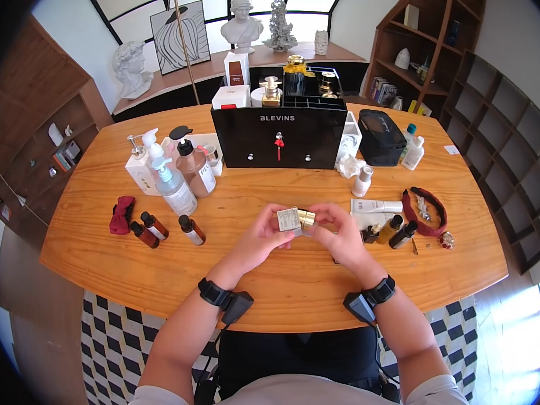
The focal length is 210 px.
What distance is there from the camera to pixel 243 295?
0.341m

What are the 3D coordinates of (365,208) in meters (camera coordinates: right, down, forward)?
(0.232, 0.016, 0.470)

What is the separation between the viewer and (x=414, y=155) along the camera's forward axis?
50.0cm

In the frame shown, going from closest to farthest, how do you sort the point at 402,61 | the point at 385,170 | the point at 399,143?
the point at 399,143, the point at 385,170, the point at 402,61

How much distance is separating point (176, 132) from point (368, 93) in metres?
2.561

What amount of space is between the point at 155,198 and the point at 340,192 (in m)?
0.518

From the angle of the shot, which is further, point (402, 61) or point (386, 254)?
point (402, 61)

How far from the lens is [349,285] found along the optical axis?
380 millimetres

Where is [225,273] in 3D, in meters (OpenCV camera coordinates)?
(-0.077, 0.120, 0.334)

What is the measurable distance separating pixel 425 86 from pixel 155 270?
2304mm

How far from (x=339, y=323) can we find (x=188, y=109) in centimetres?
87.4

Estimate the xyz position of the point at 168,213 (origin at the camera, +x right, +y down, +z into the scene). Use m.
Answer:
(-0.272, 0.029, 0.510)

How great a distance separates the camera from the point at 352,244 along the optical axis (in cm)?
32.2

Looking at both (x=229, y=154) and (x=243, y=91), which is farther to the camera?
(x=229, y=154)

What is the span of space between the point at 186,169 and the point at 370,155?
20.08 inches

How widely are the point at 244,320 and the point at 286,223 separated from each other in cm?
21.5

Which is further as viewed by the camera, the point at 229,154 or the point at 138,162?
the point at 229,154

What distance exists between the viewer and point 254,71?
1.766ft

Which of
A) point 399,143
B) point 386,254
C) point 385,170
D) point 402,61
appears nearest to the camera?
point 386,254

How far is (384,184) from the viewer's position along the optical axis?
0.520m

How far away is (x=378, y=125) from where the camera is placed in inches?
20.18

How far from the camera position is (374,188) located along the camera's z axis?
0.519 m

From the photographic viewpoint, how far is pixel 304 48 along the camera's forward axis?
1868 mm
